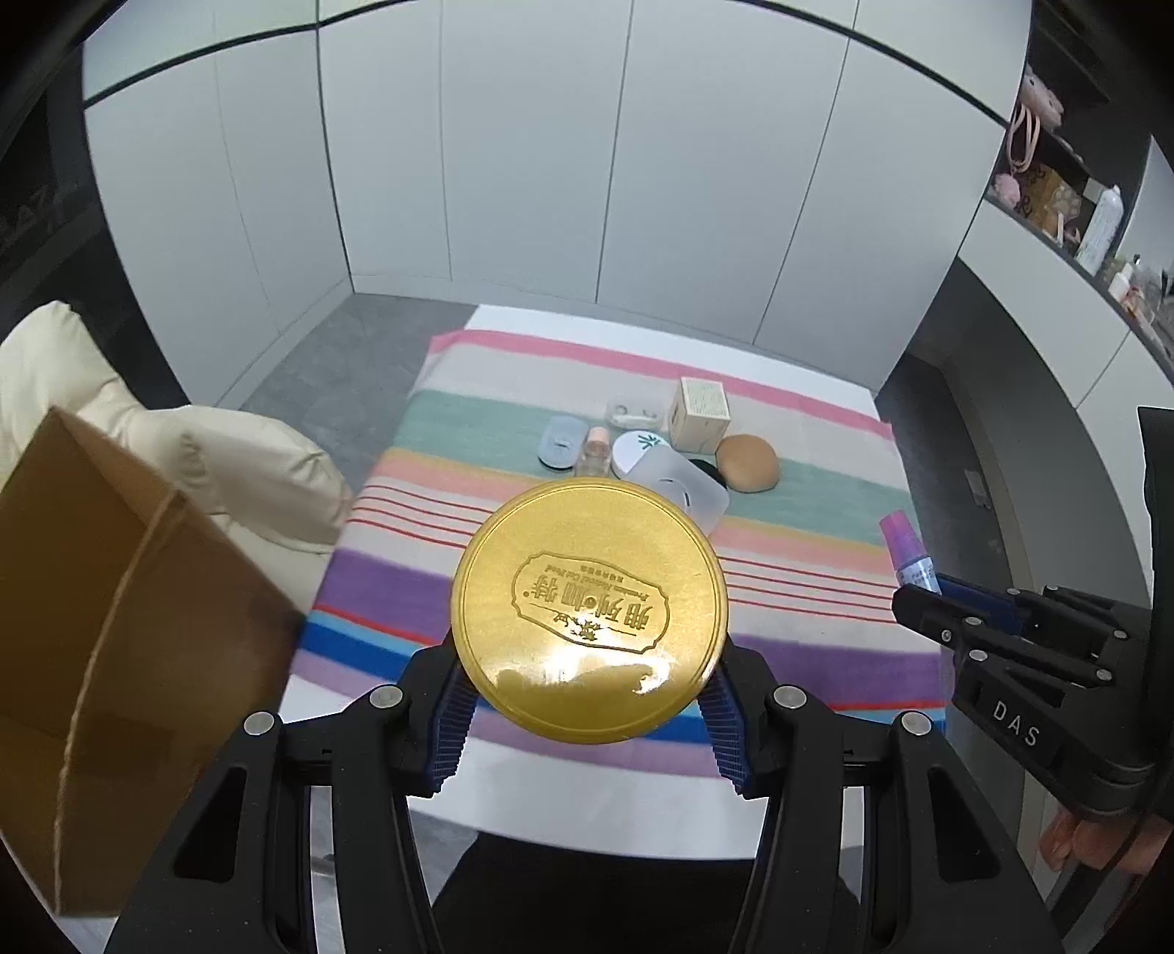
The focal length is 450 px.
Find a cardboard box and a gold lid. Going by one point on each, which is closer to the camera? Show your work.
Cardboard box: at (698, 415), depth ≈ 37.7 cm
Gold lid: at (588, 594), depth ≈ 8.6 cm
Depths: 8.6 < 37.7
Answer: gold lid
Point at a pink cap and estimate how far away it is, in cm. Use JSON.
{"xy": [902, 544], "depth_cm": 16.7}
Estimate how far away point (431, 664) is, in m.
0.09
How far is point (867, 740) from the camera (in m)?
0.06
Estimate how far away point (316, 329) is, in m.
1.22
